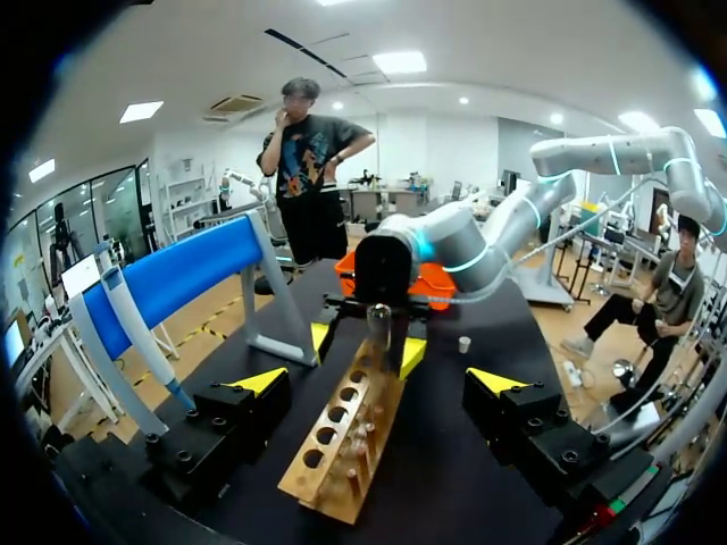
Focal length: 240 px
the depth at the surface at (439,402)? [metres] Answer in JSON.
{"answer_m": 0.33}

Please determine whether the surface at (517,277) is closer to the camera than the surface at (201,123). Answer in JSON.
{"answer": true}

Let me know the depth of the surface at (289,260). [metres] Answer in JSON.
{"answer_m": 2.62}

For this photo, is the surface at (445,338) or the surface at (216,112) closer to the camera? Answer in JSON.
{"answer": "surface at (445,338)"}

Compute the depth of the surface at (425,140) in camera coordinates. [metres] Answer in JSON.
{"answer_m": 4.41}

